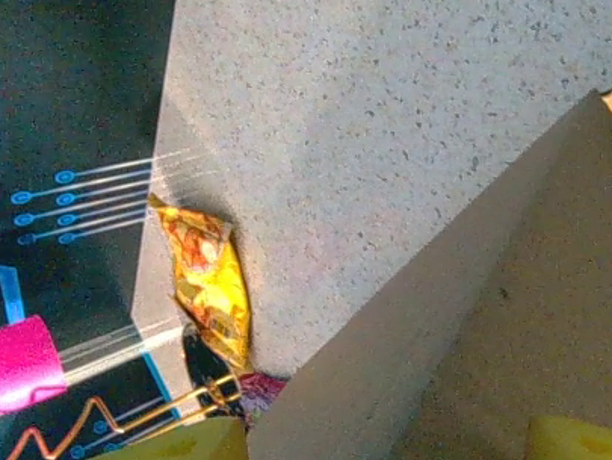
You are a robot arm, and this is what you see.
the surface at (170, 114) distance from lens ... 56cm
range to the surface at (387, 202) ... 33cm
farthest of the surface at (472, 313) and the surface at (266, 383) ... the surface at (266, 383)
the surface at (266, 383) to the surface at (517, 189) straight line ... 42cm
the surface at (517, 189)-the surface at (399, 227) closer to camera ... the surface at (517, 189)
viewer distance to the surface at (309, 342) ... 46cm
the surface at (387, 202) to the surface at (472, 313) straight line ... 23cm
